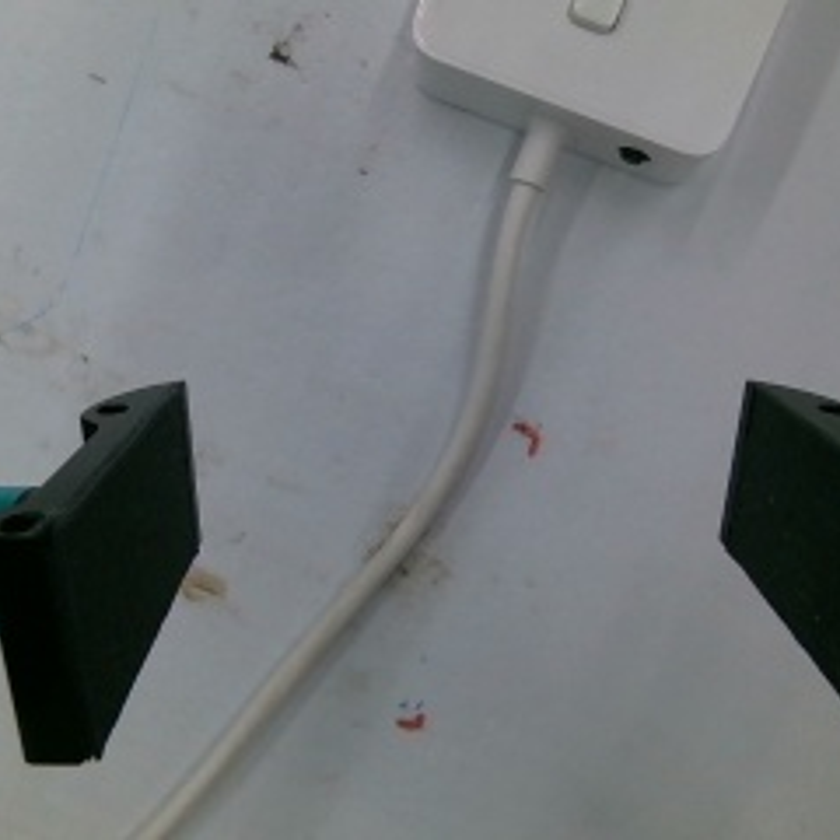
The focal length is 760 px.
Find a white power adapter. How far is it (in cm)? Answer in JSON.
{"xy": [635, 68], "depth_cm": 18.9}
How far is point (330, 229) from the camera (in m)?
0.228
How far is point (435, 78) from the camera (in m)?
0.207
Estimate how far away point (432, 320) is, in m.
0.227
